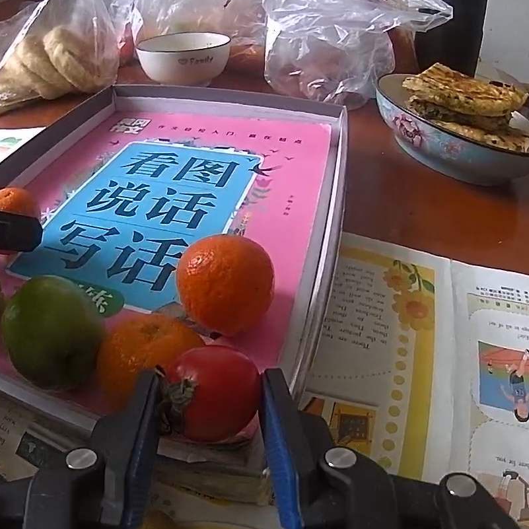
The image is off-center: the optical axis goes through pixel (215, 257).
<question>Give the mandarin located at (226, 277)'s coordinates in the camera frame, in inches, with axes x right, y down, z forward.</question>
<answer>(0.2, 0.0, 6.3)</answer>
